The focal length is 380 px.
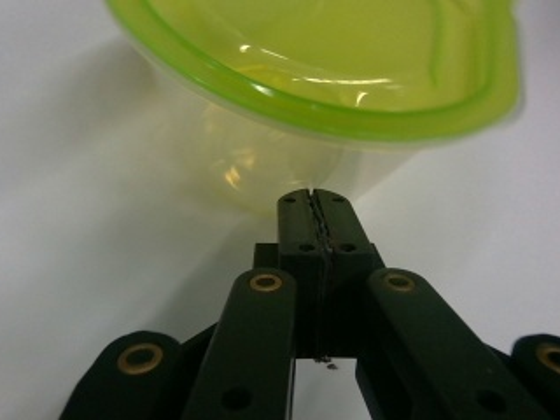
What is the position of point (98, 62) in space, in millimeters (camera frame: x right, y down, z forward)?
(-73, -60, 151)

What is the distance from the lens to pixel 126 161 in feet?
0.44

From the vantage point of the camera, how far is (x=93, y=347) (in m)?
0.11

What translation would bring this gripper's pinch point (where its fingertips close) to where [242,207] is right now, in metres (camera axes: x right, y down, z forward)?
(-0.020, -0.008, 0.012)

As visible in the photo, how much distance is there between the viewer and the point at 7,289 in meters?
0.11

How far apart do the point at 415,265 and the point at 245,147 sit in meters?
0.07

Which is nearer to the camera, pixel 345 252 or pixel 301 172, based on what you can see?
pixel 345 252

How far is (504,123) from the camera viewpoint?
7.04 inches

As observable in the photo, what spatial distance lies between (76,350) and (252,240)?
2.37 inches

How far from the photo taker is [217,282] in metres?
0.12

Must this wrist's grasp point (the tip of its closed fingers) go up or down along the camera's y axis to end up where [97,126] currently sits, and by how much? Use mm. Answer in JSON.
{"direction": "up", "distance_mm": 38}

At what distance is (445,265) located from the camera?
0.454 ft

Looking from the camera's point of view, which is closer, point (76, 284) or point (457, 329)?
point (457, 329)

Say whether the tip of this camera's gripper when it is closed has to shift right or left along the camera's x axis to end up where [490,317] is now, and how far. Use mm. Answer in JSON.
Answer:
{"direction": "right", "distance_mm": 65}

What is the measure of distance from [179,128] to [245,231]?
1.92 inches

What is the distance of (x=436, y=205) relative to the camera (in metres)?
0.15

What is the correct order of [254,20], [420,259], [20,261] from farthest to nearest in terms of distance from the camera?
[254,20], [420,259], [20,261]

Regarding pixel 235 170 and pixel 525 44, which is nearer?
pixel 235 170

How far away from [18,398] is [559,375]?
11.9 centimetres

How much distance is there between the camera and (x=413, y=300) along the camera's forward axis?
6.8 centimetres

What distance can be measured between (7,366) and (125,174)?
6.6 cm

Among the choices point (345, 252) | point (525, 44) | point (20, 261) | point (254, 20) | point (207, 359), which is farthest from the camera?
point (525, 44)

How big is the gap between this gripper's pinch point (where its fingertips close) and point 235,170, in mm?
38

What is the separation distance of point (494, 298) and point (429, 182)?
49 millimetres

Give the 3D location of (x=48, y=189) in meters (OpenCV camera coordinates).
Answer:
(-0.077, -0.007, 0.124)

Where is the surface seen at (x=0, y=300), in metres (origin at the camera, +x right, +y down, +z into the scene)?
(-0.080, 0.026, 0.107)

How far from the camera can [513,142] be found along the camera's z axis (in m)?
0.17
